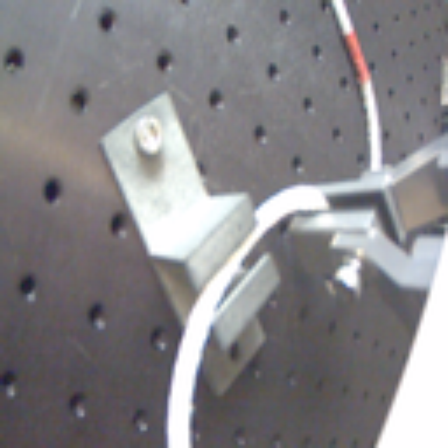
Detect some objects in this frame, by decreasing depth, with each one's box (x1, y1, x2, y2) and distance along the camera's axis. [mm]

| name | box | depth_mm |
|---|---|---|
| silver metal screw | [133, 116, 161, 158] | 123 |
| silver metal bracket | [102, 94, 280, 396] | 120 |

